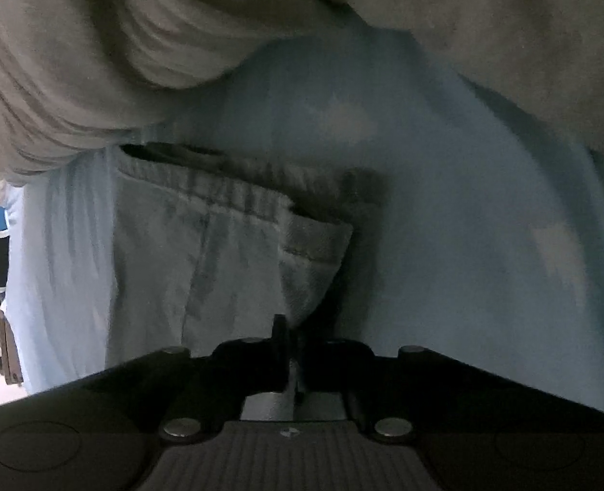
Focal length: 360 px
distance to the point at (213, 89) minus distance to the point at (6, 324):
-84.8 cm.
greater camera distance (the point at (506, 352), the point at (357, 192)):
The point at (357, 192).
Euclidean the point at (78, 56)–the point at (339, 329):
18.4 cm.
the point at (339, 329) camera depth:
16.9 cm.
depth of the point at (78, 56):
12.6 cm.
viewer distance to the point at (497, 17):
8.2 cm.
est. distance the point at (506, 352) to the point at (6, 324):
164.9 cm.
